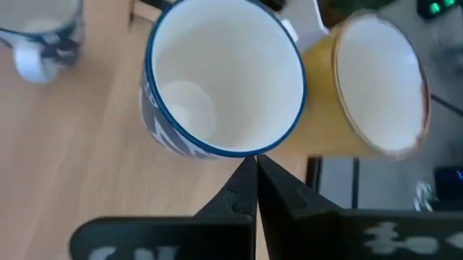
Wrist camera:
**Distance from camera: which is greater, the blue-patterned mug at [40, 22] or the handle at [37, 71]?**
The blue-patterned mug.

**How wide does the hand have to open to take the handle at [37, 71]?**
~1.0 inches.

